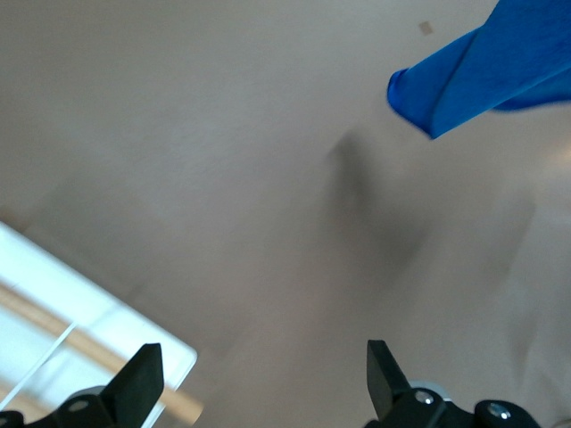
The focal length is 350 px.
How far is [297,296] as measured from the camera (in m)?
0.436

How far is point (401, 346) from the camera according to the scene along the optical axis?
0.489 metres

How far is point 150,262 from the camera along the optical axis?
37.2 cm

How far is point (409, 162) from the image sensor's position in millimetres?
555

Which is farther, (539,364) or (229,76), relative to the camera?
(539,364)

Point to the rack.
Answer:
(81, 329)

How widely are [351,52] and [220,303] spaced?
0.429 m

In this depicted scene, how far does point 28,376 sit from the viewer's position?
0.270 metres

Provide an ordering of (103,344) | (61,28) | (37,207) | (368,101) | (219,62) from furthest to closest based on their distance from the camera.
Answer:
(368,101) > (219,62) > (61,28) > (37,207) > (103,344)

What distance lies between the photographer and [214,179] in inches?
16.47

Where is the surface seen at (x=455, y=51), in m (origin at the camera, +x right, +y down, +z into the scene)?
(0.166, -0.166, 0.341)

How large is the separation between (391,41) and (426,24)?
0.107m

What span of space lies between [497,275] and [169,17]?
64.5 cm

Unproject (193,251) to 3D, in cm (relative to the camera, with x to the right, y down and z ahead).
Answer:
(-10.8, 3.9, 39.3)

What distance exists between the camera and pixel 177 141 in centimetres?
40.7

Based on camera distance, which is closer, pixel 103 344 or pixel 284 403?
pixel 103 344

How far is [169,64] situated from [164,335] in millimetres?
317

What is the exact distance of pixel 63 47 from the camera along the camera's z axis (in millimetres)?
373
